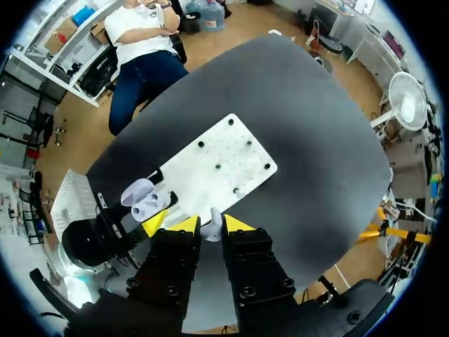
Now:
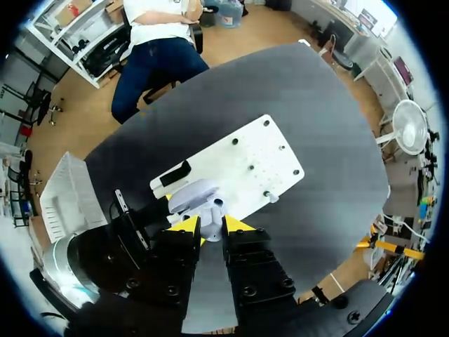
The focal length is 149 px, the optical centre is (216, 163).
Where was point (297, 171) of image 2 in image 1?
[268, 165]
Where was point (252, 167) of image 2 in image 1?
[218, 166]
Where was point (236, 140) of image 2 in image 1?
[201, 143]
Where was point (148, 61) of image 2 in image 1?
[136, 77]
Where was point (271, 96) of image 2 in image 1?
[236, 94]
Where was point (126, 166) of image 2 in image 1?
[117, 175]
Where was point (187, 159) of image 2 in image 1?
[160, 167]
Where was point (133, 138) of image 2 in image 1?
[121, 151]
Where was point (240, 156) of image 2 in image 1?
[207, 158]
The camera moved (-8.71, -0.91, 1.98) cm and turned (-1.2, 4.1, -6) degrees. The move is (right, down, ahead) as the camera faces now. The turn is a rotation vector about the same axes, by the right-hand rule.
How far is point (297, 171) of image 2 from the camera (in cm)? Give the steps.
In image 1: (268, 165)
Lens distortion: too large to triangulate
Estimated depth ≈ 28.0 cm
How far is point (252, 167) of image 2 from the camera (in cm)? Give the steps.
In image 1: (218, 166)
Lens distortion: small
With the camera's turn undone = (218, 166) rotated by (1.2, -4.1, 6) degrees = (207, 163)
Disparity in x = 207 - 252 = -45 px
Pixels from centre = 207 - 216 = -9 px
Depth = (focal length * move right - pixels from centre * move ahead) / disparity = (149 * (-8.71) - (-9) * 1.98) / (-45) = (-1297.79 - (-17.82)) / (-45) = -1279.97 / (-45) = 28.4 cm
